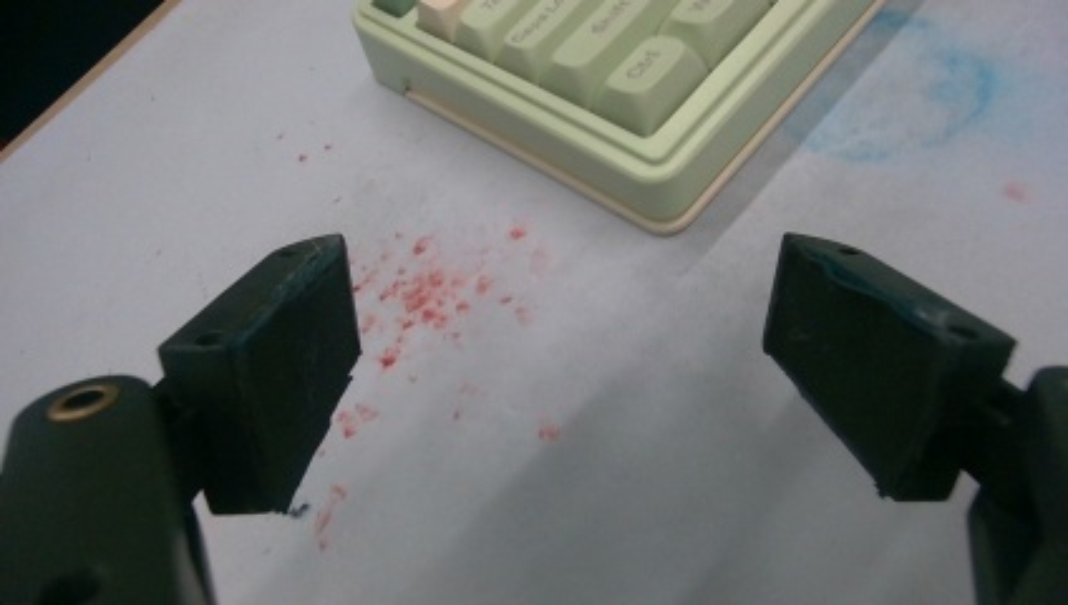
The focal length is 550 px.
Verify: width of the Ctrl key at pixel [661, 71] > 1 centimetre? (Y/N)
Y.

